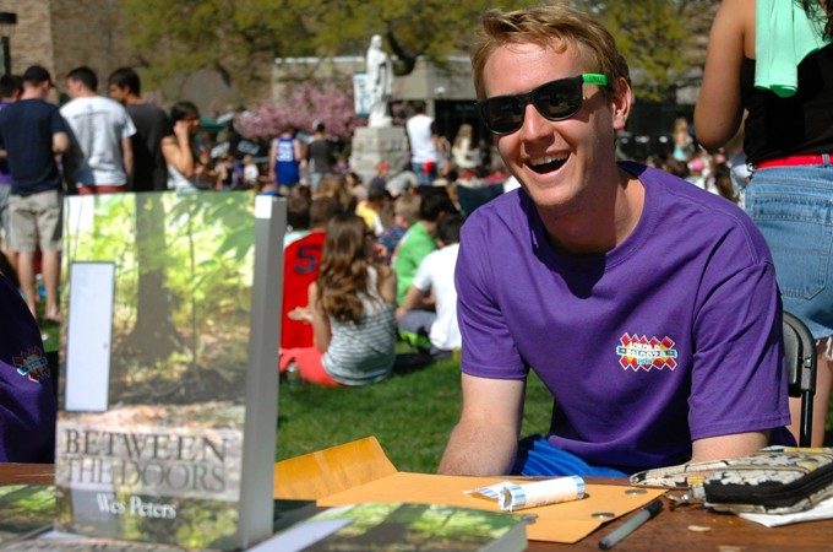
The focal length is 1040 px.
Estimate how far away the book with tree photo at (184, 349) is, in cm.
111.9
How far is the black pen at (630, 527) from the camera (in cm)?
132.5
